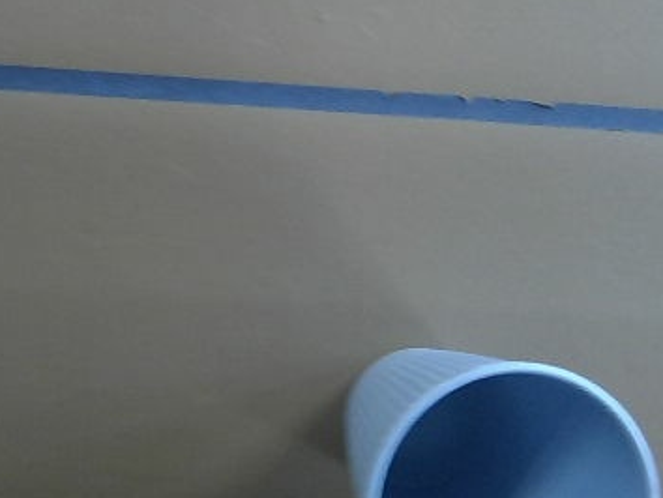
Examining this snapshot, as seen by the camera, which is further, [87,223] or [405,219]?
[405,219]

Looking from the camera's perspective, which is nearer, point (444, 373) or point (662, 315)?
point (444, 373)

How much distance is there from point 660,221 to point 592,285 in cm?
3.7

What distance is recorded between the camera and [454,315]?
0.337 meters

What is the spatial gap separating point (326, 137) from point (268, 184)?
28mm

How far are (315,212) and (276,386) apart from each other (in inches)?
2.62

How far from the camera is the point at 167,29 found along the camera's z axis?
31.4 centimetres

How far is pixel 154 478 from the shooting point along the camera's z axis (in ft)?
1.051

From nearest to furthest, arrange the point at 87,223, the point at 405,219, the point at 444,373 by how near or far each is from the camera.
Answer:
1. the point at 444,373
2. the point at 87,223
3. the point at 405,219

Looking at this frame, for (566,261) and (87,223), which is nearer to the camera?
(87,223)

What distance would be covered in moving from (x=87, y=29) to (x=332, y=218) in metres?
0.114

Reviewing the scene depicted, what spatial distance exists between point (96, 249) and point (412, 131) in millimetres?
126

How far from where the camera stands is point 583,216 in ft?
1.129

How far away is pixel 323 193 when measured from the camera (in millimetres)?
327

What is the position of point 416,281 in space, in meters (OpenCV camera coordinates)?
(0.032, 0.012, 0.334)

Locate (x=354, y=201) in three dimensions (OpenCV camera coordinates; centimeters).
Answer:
(0.9, -1.8, 32.9)

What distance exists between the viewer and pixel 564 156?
34.2 cm

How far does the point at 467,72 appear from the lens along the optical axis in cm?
33.4

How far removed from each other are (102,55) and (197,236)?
0.075 metres

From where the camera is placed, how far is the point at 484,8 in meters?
0.334

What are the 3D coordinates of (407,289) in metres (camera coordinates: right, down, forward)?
(0.028, 0.015, 0.334)

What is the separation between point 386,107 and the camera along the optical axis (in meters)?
0.330

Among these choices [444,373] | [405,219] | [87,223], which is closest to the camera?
[444,373]
